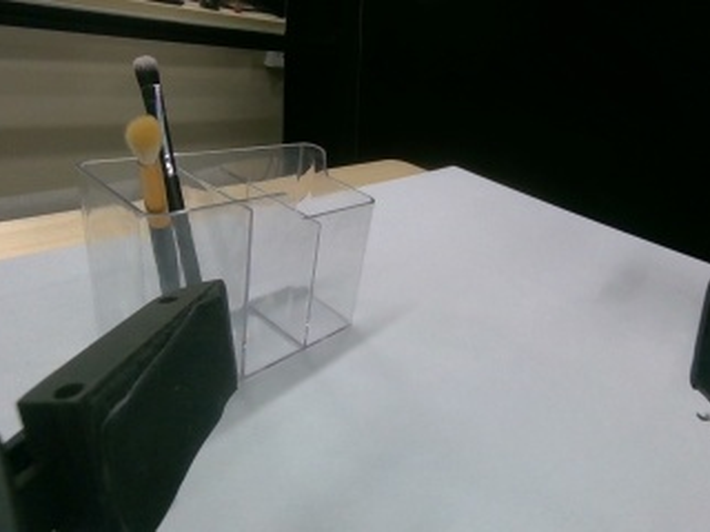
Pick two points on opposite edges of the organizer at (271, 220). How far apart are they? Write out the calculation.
Physical size ≈ 12.9 cm
Opposite edges: (92, 275), (361, 253)
Apparent size = √((361 − 92)² + (275 − 253)²) = 270 px
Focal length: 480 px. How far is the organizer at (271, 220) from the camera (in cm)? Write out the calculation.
Depth = focal length × physical size ÷ apparent size = 480 × 12.9 ÷ 270 = 22.9 cm
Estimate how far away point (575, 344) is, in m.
0.342
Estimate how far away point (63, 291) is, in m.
0.276
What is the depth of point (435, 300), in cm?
35.5
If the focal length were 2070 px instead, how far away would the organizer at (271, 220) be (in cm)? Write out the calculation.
Depth = focal length × physical size ÷ apparent size = 2070 × 12.9 ÷ 270 = 98.9 cm
